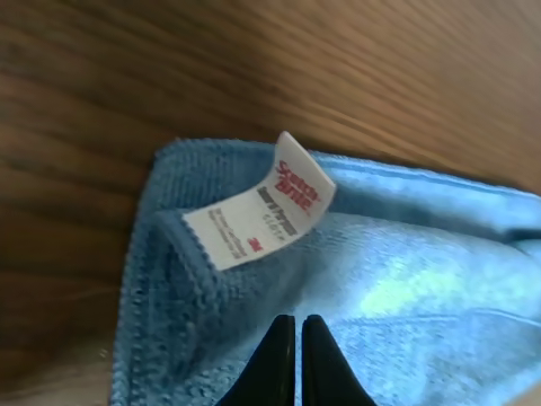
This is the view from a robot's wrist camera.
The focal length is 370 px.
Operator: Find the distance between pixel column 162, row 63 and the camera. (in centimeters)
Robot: 11.4 cm.
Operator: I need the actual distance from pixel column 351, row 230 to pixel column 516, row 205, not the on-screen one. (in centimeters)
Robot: 15.7 cm.
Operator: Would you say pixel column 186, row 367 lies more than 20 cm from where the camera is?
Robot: No.
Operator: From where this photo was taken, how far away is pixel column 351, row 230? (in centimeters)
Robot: 12.8 cm.
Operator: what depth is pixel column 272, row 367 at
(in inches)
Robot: 2.6 in.
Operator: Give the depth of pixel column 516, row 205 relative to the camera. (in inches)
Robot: 8.6 in.
